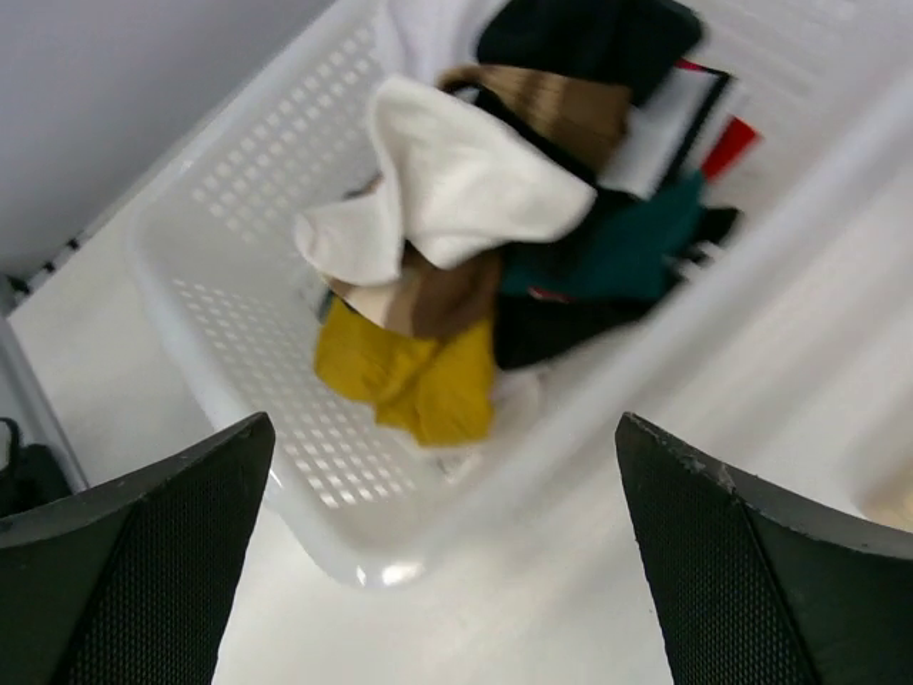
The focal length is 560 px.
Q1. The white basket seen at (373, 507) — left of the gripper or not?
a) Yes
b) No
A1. a) Yes

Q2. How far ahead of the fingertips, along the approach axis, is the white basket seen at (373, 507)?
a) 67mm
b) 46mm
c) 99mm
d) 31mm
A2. d) 31mm

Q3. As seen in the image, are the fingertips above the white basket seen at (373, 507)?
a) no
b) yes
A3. b) yes

